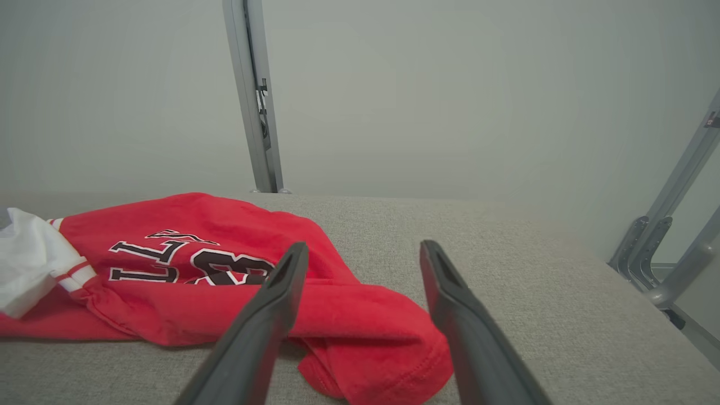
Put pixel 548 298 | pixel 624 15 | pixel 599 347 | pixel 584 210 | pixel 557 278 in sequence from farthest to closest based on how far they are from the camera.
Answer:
pixel 584 210 → pixel 624 15 → pixel 557 278 → pixel 548 298 → pixel 599 347

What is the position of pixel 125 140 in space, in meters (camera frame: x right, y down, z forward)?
(-0.566, -0.201, 0.654)

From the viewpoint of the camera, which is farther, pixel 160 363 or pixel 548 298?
pixel 548 298

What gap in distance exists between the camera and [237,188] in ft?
2.339

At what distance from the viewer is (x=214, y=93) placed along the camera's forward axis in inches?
23.45

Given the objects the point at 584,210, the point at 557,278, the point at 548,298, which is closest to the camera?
the point at 548,298

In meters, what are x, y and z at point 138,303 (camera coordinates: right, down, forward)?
(-0.155, 0.056, 0.190)

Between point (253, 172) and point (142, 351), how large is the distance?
22.18 inches

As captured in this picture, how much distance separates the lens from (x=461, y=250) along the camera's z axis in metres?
0.305

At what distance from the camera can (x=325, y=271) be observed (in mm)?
220

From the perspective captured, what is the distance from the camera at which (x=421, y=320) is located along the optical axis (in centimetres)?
15.5

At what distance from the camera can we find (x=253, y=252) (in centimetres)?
23.6

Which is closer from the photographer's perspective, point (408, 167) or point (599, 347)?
point (599, 347)

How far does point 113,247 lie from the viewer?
22.8cm

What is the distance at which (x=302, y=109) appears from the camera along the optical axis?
62.0 centimetres

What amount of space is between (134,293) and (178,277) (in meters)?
0.038

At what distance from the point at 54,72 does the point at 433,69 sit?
83.3 cm

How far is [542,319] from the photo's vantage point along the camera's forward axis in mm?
229

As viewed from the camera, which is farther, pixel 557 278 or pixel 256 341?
pixel 557 278

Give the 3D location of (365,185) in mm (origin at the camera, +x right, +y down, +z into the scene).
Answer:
(14, -96, 703)

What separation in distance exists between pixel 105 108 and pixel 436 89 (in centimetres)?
74.8

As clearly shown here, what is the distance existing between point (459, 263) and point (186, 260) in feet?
0.821

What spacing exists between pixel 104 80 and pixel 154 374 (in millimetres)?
726
